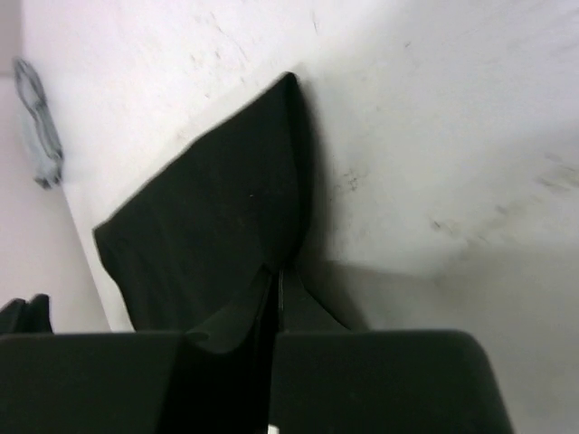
**Measure how much further back the point at x=237, y=198 is relative to the point at x=551, y=406.
A. 0.348 m B. 0.172 m C. 0.085 m**
C

**What distance is the point at x=393, y=101 from the camera at?
A. 0.078 m B. 0.113 m C. 0.165 m**
B

**I'd like to know which is nearer the camera: the point at x=194, y=158 or the point at x=535, y=205.
A. the point at x=535, y=205 B. the point at x=194, y=158**
A

**What's the 3D distance the point at x=564, y=87 to the point at x=551, y=406?
A. 0.062 m B. 0.087 m**
B

**please estimate depth for the point at x=564, y=87
A. 0.041 m B. 0.080 m C. 0.021 m**
B

**What's the range from the camera to the point at x=285, y=165?
A. 0.079 m B. 0.154 m**
B

**Can you estimate how far the point at x=194, y=158 is from the point at x=393, y=101?
A. 0.070 m B. 0.132 m**
B

